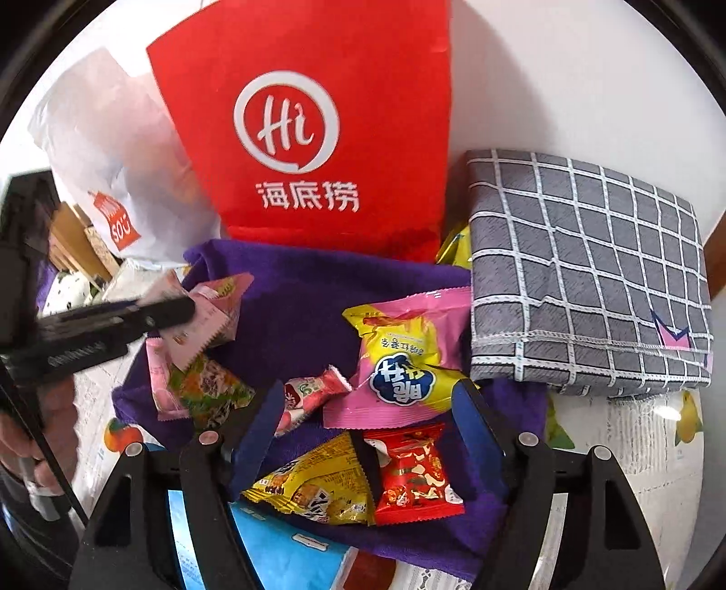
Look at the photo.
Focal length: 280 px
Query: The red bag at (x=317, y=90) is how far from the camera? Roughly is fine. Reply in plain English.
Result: Close to 131 millimetres.
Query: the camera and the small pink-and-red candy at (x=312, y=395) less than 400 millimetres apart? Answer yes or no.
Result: yes
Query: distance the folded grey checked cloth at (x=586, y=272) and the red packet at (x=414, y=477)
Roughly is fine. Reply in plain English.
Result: Best guess: 203 millimetres.
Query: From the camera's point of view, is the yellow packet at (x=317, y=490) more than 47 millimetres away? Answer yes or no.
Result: yes
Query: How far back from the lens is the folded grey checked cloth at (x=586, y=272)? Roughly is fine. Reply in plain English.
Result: The depth is 178 millimetres.
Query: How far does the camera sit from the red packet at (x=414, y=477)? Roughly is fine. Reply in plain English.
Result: Roughly 143 millimetres.
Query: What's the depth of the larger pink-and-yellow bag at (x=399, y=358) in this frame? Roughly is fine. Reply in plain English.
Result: Somewhere near 156 millimetres.
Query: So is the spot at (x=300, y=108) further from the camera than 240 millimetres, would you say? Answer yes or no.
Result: no
